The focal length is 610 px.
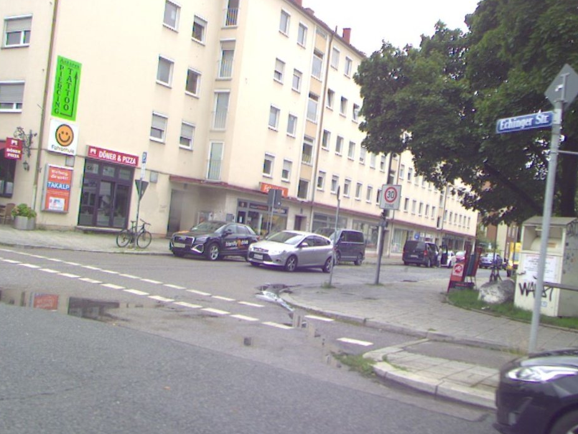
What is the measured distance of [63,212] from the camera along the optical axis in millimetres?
26674

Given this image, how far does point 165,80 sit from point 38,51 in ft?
21.5

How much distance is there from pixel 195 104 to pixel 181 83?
1402 mm

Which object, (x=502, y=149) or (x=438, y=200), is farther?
(x=438, y=200)

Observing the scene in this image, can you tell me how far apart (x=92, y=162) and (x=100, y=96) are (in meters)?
2.83

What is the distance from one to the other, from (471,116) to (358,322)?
26.8ft

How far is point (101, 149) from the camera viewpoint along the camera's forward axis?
27915 mm

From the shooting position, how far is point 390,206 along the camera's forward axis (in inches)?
829

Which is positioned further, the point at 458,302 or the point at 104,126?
the point at 104,126

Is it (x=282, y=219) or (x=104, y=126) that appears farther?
(x=282, y=219)

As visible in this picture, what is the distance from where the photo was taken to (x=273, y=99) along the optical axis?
36106mm

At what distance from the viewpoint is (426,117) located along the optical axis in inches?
609

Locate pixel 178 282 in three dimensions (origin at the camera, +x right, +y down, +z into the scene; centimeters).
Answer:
(-259, 150, 1466)

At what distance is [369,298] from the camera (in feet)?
51.5

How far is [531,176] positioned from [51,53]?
19472 millimetres

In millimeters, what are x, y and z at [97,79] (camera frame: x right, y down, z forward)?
(-8394, -5836, 27601)

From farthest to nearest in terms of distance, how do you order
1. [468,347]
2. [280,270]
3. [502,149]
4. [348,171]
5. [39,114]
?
[348,171], [39,114], [280,270], [502,149], [468,347]

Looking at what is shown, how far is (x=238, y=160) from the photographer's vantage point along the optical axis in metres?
33.8

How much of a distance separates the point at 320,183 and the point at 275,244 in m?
21.2

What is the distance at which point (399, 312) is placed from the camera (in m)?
12.6

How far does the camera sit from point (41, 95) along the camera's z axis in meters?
26.1

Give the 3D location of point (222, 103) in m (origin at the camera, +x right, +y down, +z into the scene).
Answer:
(-3.61, -6.02, 34.12)

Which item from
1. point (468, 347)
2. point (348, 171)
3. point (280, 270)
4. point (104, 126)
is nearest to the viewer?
point (468, 347)
